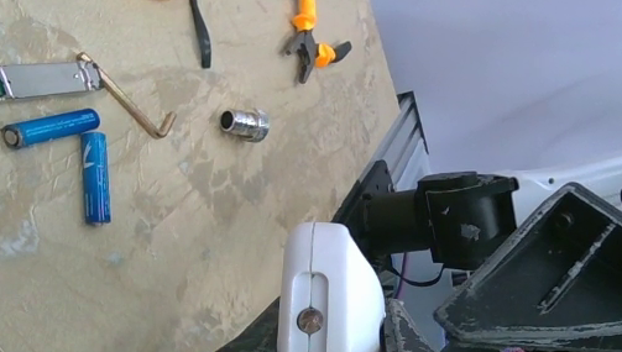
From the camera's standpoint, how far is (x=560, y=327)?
157 millimetres

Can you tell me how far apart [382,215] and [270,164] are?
0.149 meters

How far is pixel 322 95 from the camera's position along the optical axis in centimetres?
51.1

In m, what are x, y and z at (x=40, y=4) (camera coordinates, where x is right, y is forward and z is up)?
(-0.120, 0.259, 0.076)

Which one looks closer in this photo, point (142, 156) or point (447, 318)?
point (447, 318)

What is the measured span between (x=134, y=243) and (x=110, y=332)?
0.151ft

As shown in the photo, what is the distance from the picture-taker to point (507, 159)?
768 mm

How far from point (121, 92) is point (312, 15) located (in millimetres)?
237

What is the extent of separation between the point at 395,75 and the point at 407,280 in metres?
0.314

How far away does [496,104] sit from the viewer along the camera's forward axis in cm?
73.9

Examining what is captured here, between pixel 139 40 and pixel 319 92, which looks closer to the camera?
pixel 139 40

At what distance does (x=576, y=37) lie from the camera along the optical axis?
665 millimetres

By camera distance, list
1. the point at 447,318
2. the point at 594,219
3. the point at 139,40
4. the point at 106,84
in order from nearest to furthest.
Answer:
the point at 447,318 < the point at 594,219 < the point at 106,84 < the point at 139,40

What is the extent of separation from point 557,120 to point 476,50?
0.151 m

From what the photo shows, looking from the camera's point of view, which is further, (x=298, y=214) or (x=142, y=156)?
(x=298, y=214)

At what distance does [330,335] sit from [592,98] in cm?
71.3

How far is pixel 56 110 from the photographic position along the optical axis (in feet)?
0.834

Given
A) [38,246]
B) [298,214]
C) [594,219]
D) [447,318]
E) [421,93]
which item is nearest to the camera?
[447,318]

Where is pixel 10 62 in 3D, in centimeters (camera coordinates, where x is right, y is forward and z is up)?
(-12.5, 24.1, 4.7)

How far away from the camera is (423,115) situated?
78.6cm

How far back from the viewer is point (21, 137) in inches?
8.98

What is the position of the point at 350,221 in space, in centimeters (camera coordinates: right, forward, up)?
(3.9, 50.5, -4.4)

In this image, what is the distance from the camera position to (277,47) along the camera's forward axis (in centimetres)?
45.0
